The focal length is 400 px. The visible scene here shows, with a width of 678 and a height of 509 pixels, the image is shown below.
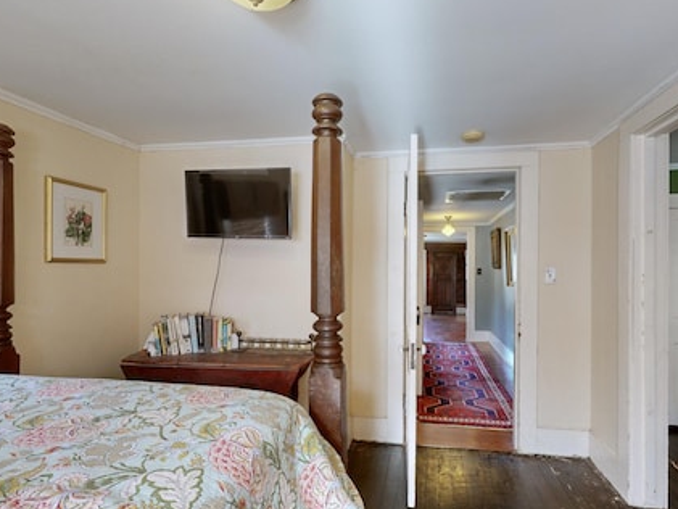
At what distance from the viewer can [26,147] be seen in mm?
2203

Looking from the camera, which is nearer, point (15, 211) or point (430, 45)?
point (430, 45)

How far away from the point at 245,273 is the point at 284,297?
0.32m

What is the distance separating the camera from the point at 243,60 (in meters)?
1.70

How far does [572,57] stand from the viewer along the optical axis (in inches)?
62.2

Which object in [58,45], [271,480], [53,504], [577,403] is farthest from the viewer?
[577,403]

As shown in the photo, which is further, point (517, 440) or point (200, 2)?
point (517, 440)

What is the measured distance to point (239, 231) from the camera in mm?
2536

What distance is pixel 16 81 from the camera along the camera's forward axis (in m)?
1.96

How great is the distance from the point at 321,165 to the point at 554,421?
7.86 feet

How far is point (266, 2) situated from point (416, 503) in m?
2.34

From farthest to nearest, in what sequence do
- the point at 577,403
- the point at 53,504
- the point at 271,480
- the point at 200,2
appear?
the point at 577,403 → the point at 200,2 → the point at 271,480 → the point at 53,504

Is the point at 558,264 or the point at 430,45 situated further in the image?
the point at 558,264

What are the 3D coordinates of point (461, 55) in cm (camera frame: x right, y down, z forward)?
(50, -80, 159)

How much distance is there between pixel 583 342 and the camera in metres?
2.56

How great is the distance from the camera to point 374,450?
2.73 m

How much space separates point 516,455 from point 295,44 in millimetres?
2782

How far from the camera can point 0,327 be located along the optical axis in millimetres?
1892

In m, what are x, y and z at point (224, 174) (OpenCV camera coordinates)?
(-0.70, -0.49, 2.53)

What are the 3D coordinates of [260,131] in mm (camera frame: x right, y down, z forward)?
(-491, -782, 2599)

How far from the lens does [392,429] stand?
2.82 m

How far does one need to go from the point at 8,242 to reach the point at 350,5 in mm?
1808

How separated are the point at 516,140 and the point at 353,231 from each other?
1266 millimetres
